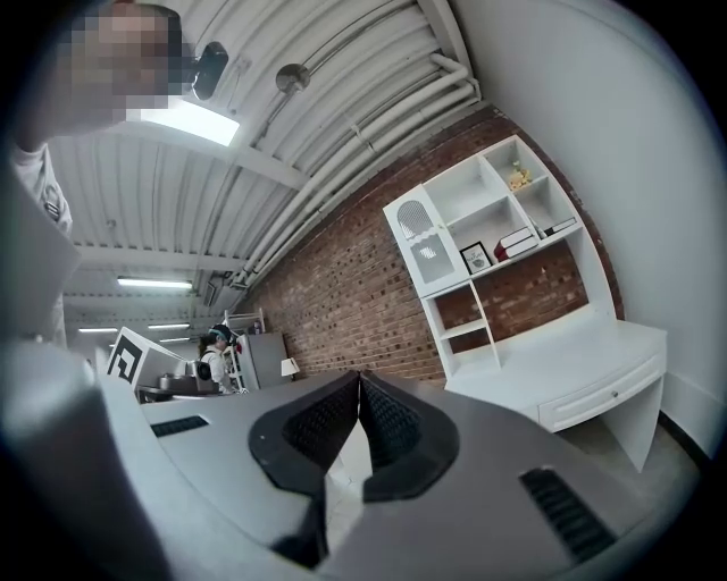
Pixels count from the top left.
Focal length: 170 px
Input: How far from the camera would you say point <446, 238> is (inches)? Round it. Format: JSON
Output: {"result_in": 34}
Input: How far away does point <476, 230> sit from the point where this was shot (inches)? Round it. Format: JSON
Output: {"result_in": 38}
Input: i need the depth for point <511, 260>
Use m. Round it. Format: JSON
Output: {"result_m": 0.69}
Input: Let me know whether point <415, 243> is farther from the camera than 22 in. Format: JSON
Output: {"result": true}
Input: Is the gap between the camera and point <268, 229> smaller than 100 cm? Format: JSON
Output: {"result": false}
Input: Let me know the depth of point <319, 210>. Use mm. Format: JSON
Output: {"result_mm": 1740}
